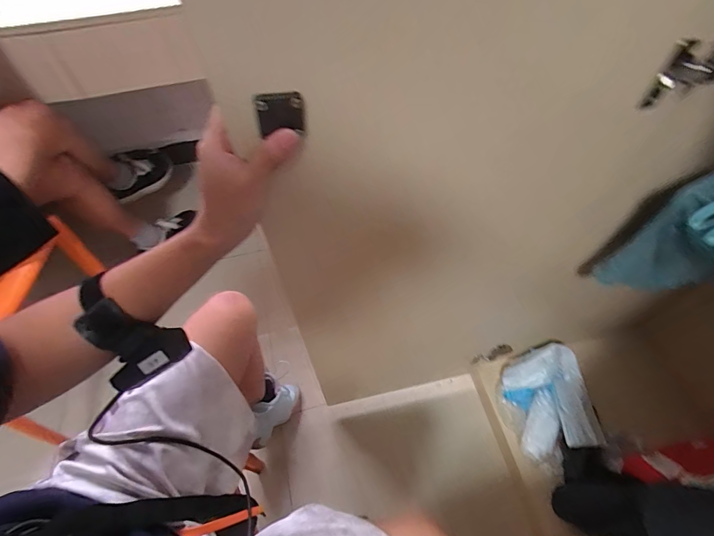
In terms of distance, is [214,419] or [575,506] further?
[575,506]

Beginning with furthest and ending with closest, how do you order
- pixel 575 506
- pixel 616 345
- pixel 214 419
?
pixel 616 345, pixel 575 506, pixel 214 419

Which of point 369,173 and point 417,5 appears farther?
point 369,173

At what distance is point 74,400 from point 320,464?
68.1 cm

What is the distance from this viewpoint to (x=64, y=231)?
917 millimetres

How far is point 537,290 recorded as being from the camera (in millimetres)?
814

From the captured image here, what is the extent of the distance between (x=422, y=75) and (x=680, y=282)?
58.4 cm

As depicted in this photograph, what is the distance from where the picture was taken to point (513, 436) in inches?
35.64

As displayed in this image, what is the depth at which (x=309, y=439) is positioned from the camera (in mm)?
1024

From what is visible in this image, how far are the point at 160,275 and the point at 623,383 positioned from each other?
108.0cm

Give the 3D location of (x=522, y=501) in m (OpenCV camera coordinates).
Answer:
(0.392, 0.553, 0.881)

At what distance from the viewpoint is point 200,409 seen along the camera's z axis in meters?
0.535

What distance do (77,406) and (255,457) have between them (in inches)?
20.17

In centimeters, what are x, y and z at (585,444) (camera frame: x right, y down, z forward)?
(51.3, 39.6, 83.5)

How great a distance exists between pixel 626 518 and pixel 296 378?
79.2cm

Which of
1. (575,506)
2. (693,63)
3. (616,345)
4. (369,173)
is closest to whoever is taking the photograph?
(693,63)

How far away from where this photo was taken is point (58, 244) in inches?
35.69

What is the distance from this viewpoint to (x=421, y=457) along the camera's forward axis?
997mm

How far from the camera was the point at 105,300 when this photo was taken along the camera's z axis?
1.054 feet

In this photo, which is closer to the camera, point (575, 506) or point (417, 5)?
point (417, 5)

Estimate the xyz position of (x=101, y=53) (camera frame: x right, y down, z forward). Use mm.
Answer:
(-595, -499, 867)

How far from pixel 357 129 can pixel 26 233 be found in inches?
33.13

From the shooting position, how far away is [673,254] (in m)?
0.555
